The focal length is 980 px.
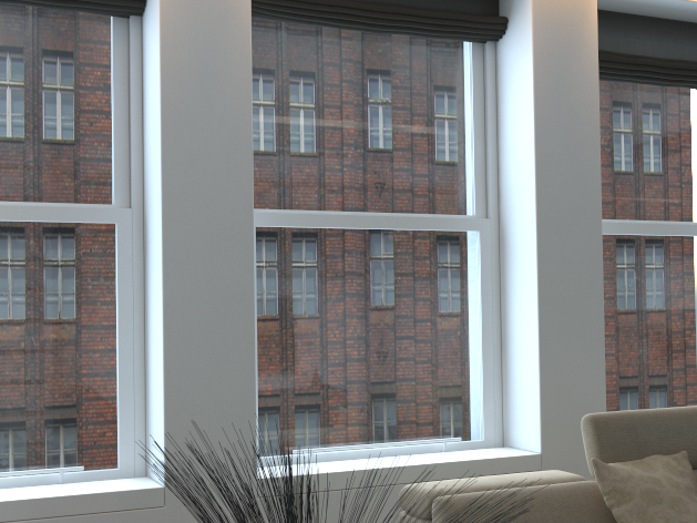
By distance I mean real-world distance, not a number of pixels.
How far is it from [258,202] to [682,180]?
2.58m

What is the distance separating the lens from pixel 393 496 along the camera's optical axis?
14.4 feet

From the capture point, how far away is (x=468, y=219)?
5014 mm

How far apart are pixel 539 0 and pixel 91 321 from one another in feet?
8.66

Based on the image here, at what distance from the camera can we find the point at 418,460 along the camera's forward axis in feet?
15.0

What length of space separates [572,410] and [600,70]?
184 cm

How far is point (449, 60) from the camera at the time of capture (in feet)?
16.6

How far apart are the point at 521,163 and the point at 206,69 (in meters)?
1.68

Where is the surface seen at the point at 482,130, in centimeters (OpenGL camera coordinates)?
(70, 68, -512)

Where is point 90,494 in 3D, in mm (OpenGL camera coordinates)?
(-1019, -921, -3852)

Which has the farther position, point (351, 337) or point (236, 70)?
point (351, 337)

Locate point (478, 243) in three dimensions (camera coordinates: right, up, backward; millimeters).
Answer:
(664, 93, -5042)

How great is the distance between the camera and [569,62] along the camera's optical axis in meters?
4.92

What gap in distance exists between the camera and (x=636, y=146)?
5.55 meters

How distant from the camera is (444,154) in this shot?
198 inches

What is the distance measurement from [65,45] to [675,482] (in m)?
3.11

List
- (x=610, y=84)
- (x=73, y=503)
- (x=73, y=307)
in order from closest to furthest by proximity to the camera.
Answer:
(x=73, y=503), (x=73, y=307), (x=610, y=84)

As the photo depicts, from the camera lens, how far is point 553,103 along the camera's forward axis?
4.87 meters

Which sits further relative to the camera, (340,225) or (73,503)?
(340,225)

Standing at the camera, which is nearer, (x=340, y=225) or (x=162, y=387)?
(x=162, y=387)

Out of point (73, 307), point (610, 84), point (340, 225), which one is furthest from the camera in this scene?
point (610, 84)

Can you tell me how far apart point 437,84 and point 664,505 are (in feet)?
7.80

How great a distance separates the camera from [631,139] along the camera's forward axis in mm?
5530
